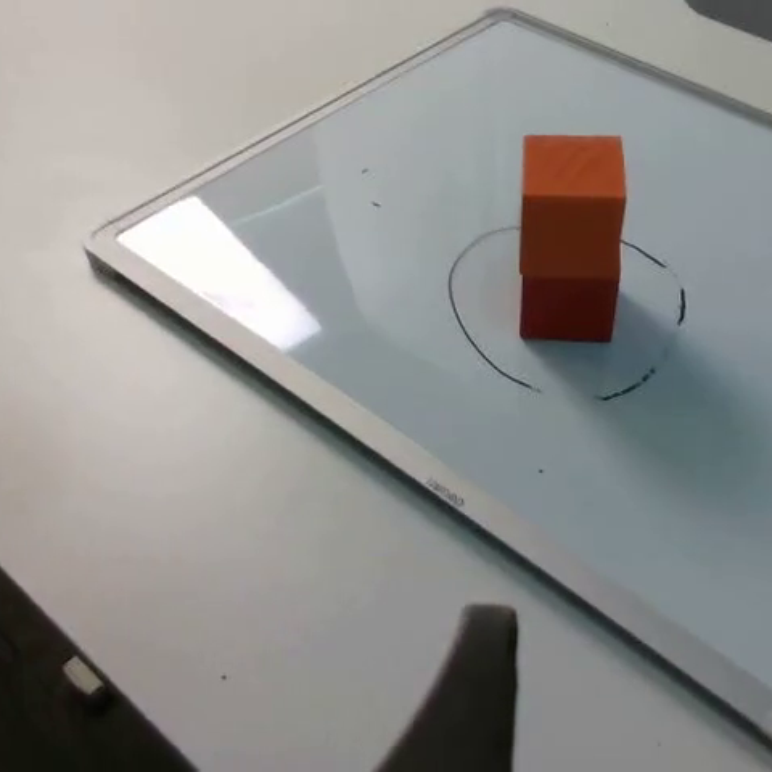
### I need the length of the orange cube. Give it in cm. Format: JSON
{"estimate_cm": 10.5}

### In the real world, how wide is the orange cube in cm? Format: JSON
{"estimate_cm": 4.7}

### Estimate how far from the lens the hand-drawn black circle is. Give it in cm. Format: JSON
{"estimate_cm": 57.9}

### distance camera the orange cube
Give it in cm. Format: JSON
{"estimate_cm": 46.1}

